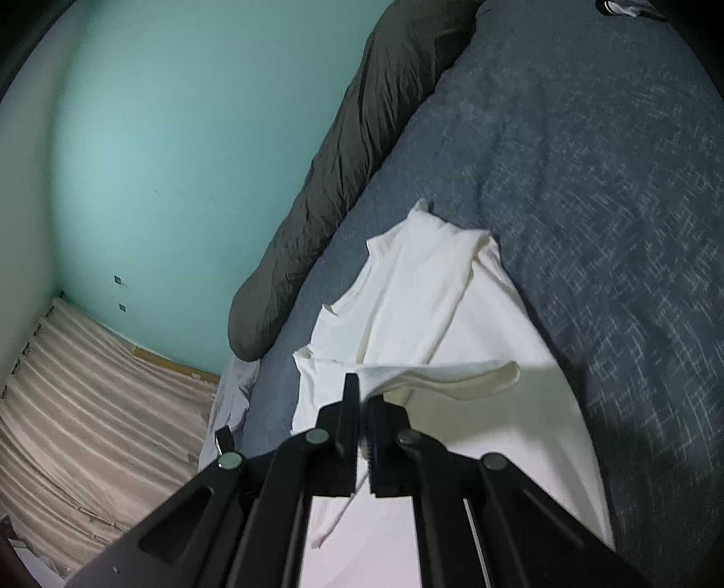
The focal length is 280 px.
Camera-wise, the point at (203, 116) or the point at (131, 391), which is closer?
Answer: point at (203, 116)
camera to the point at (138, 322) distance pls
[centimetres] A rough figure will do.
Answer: 166
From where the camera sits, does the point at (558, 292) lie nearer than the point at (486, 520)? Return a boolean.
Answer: False
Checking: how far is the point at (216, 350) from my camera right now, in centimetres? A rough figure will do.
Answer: 183
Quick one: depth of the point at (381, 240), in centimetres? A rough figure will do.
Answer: 47
